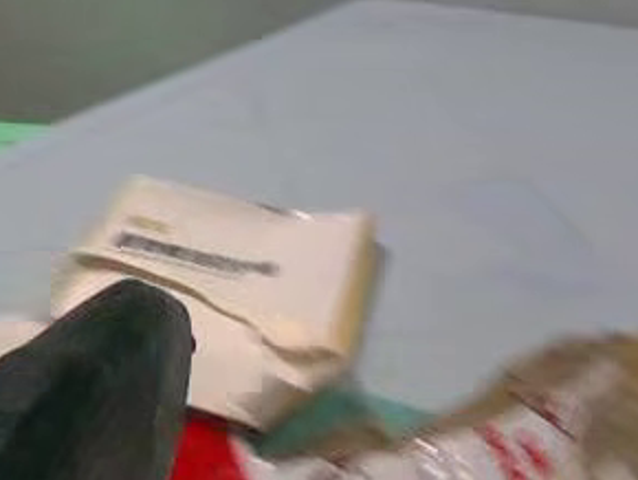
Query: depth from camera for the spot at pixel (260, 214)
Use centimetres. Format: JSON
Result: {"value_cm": 33.6}
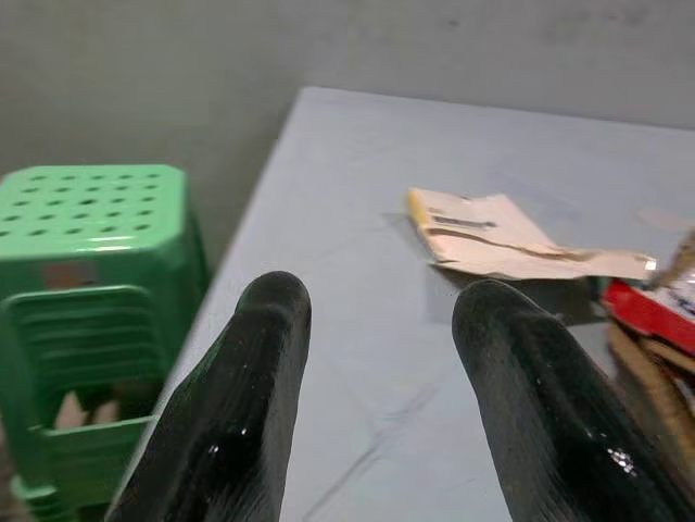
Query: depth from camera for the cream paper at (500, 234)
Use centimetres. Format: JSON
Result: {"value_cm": 33.3}
